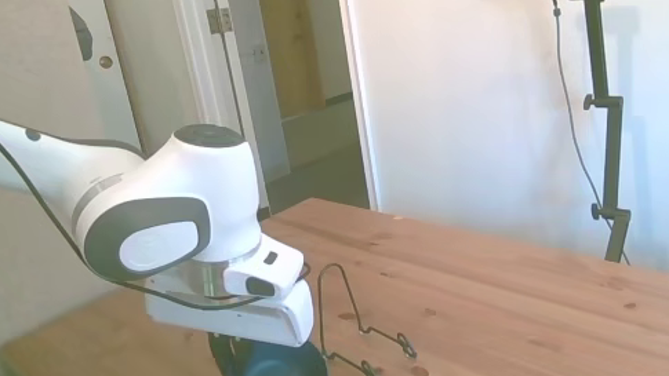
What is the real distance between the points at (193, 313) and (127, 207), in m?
0.207
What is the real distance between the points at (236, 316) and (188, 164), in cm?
20.7
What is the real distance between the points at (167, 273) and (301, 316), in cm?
16.3
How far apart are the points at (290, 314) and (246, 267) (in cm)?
7.5
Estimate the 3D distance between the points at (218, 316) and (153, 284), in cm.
8.4
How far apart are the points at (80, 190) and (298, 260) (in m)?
0.233
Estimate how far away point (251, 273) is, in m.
0.582
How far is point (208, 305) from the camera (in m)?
0.629
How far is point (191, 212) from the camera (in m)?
0.516
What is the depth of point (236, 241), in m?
0.577
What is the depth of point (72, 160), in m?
0.556
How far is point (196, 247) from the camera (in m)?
0.531
